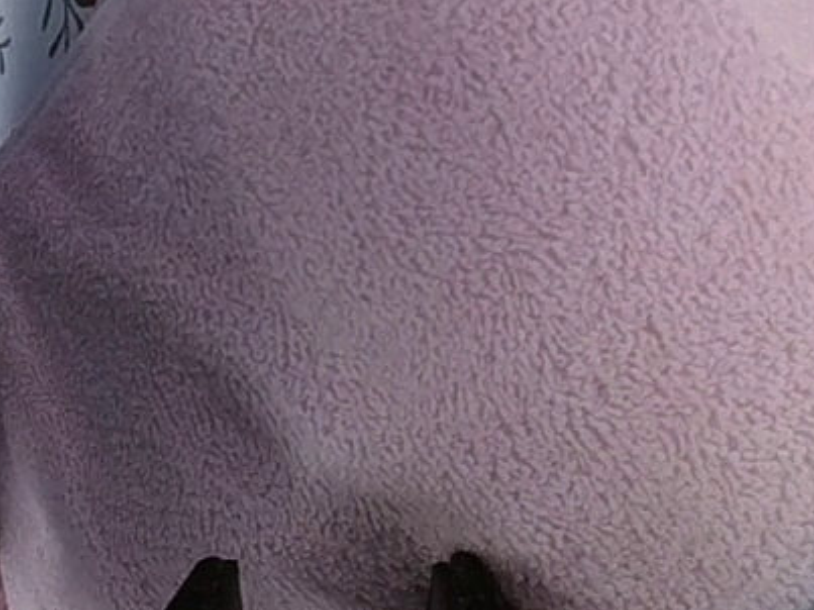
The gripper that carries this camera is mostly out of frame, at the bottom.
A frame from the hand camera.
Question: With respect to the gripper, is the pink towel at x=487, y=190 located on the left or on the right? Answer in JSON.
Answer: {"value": "right"}

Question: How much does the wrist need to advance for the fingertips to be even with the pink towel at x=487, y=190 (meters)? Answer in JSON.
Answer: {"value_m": 0.030}

